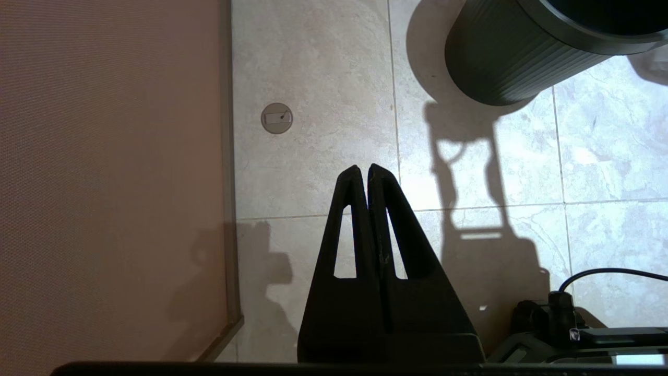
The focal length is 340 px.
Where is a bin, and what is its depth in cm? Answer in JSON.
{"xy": [500, 57], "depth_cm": 48.8}
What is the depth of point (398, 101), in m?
0.640
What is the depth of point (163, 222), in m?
0.382
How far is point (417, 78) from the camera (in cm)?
64.4
